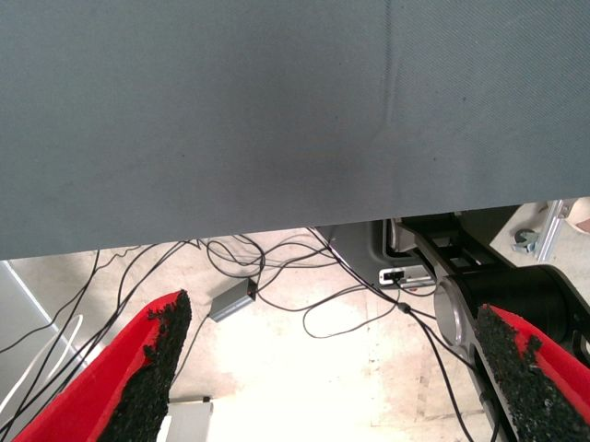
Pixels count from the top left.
- For this image, determine the depth of the surface at (560, 230). No need to be exact.
- 128 cm
- What distance is the surface at (532, 254) from the camera at? No need to be exact.
- 138 cm
- Tell me: the surface at (107, 425) or the surface at (118, 56), which is nearer the camera?
- The surface at (107, 425)
- Judge whether the surface at (277, 146) lies more than 10 cm away from the camera.
- Yep
- Checking: how far is the surface at (265, 241) from my camera right now? No need to be exact.
- 136 cm
